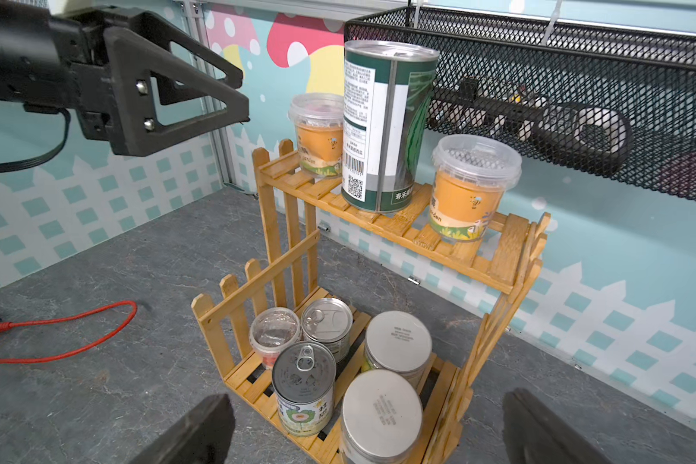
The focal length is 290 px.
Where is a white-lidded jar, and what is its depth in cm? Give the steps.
Location: (382, 405)
Edge pixels: (341, 427), (419, 432)
Size in pixels = √((419 − 341)² + (432 − 427)²) = 78 px
Actual size ≈ 7.9 cm
Distance from the camera = focal length × actual size ÷ size in pixels = 290 × 7.9 ÷ 78 = 29.4 cm
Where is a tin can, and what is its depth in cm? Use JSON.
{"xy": [388, 69], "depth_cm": 20.7}
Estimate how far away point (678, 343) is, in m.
0.445
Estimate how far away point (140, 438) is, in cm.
36.8
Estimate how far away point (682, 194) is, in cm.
23.7
